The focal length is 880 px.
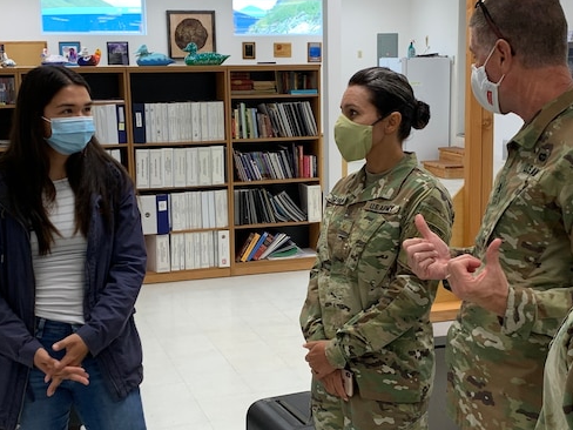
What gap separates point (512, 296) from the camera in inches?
65.9

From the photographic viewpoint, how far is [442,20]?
13.2 metres

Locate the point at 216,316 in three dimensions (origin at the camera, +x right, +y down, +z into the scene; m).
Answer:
(-0.46, 0.68, 5.85)

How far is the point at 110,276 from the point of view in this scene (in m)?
2.37

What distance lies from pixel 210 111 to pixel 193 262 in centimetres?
119

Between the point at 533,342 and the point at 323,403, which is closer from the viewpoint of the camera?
the point at 533,342

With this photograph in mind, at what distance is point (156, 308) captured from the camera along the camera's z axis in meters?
6.08

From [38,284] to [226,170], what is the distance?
456 cm

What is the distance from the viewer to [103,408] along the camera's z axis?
237cm

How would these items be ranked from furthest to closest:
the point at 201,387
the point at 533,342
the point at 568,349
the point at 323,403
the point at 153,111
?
the point at 153,111 → the point at 201,387 → the point at 323,403 → the point at 533,342 → the point at 568,349

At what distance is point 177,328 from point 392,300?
12.0 ft

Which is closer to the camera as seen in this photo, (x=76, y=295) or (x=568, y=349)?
(x=568, y=349)

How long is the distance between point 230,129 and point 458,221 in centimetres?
334

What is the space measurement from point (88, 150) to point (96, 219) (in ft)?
0.64

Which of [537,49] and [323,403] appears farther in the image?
[323,403]

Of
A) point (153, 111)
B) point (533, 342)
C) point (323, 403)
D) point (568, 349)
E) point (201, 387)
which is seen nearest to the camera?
point (568, 349)

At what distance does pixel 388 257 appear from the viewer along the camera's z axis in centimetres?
216

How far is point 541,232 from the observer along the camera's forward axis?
69.4 inches

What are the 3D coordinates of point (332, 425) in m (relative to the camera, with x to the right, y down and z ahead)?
(0.12, 0.56, 2.30)

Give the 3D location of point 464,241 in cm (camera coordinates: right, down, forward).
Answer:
(70, 10, 343)

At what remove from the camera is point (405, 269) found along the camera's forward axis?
7.07 feet

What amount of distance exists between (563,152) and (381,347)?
0.67 meters

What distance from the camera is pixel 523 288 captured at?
1712 mm
